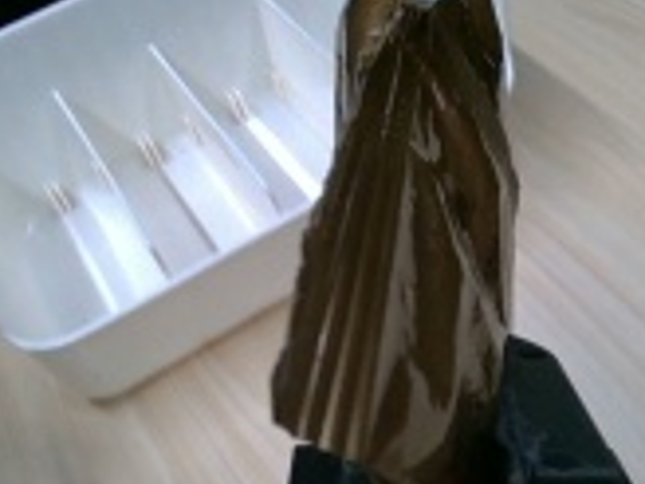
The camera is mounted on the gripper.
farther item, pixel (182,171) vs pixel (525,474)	pixel (182,171)
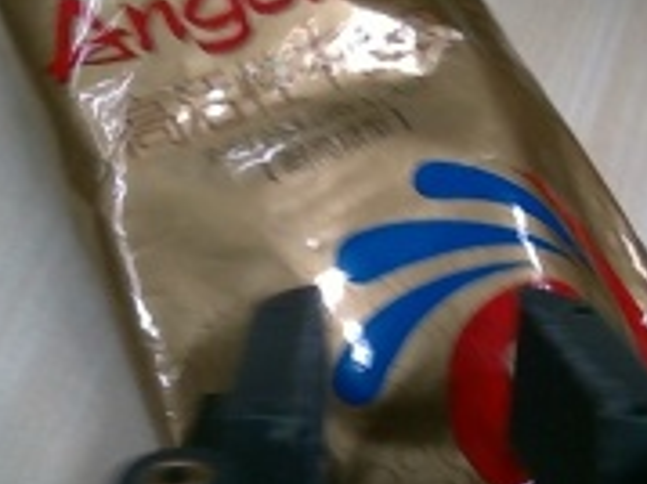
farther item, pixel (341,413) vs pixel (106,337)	pixel (106,337)
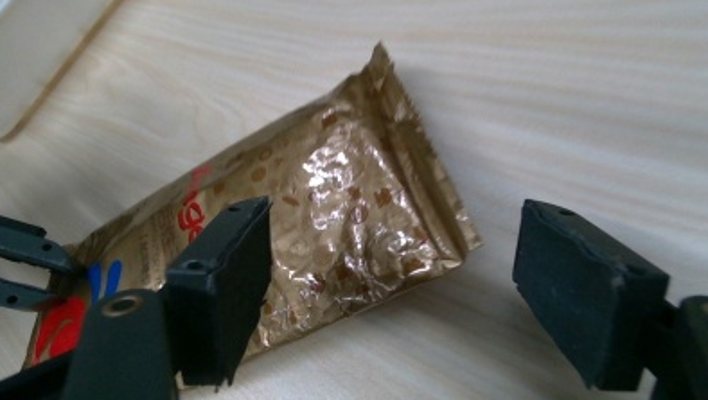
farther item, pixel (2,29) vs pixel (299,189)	pixel (2,29)
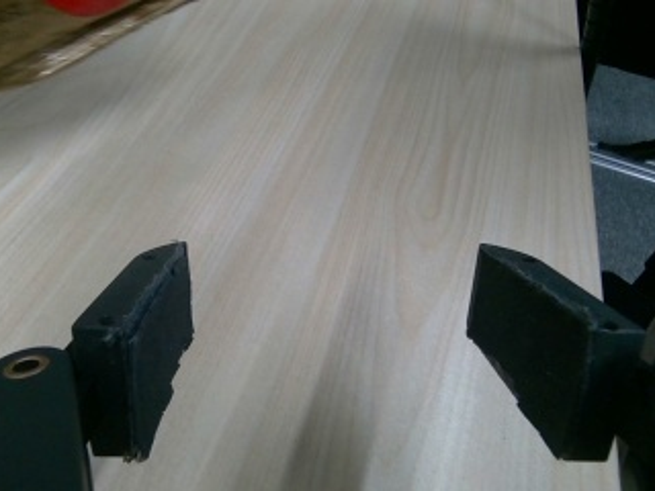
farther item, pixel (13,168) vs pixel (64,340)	pixel (13,168)
